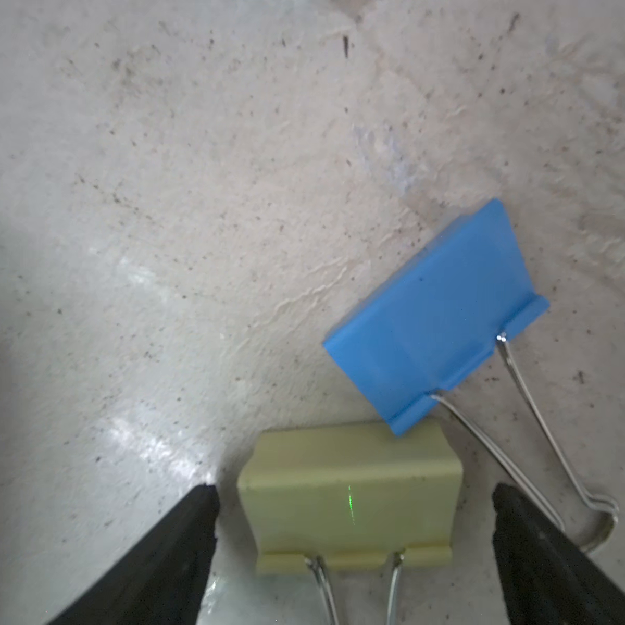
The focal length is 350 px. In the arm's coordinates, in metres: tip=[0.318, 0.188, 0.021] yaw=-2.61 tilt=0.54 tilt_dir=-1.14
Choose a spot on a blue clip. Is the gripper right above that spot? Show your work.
Blue clip: pixel (436, 319)
Going straight down, the gripper lands at: (357, 509)
Gap right in the picture ~ 0.018 m
Gap up in the picture ~ 0.047 m
Picture right, in the arm's axes = (cos(yaw), sin(yaw)) = (cos(-2.61), sin(-2.61)) = (-0.862, -0.507)
Picture up, in the arm's axes = (-sin(yaw), cos(yaw)) = (0.507, -0.862)
Move = gap right * picture right + gap up * picture up = 0.018 * (-0.862, -0.507) + 0.047 * (0.507, -0.862) = (0.008, -0.050) m
Goal = tip + move = (0.318, 0.188) + (0.008, -0.050) = (0.326, 0.138) m
Length of the move = sqrt(0.008**2 + (-0.050)**2) = 0.051 m
Lined up (within 0.02 m)? 0.051 >= 0.02, so no
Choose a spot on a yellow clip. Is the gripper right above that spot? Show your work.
Yellow clip: pixel (322, 470)
Going straight down, the gripper lands at: (357, 509)
Gap right in the picture ~ -0.009 m
Gap up in the picture ~ 0.014 m
Picture right, in the arm's axes = (cos(yaw), sin(yaw)) = (cos(-2.61), sin(-2.61)) = (-0.862, -0.507)
Picture up, in the arm's axes = (-sin(yaw), cos(yaw)) = (0.507, -0.862)
Move = gap right * picture right + gap up * picture up = -0.009 * (-0.862, -0.507) + 0.014 * (0.507, -0.862) = (0.015, -0.008) m
Goal = tip + move = (0.318, 0.188) + (0.015, -0.008) = (0.333, 0.180) m
Length of the move = sqrt(0.015**2 + (-0.008)**2) = 0.017 m
Lined up (within 0.02 m)? 0.017 < 0.02, so yes
